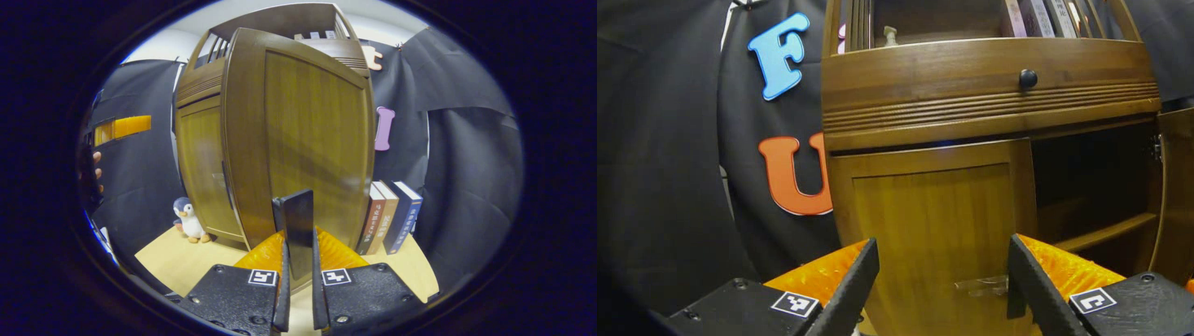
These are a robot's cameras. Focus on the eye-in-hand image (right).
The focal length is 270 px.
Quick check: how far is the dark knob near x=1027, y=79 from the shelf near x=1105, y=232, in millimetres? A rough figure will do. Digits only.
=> 331
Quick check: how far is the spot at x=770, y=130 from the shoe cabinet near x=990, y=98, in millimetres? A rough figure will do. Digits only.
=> 678
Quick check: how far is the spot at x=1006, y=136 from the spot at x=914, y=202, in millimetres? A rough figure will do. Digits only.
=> 147
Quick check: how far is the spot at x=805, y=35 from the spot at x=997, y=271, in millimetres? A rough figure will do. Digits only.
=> 892
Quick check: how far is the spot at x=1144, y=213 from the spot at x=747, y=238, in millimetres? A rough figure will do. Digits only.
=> 1065
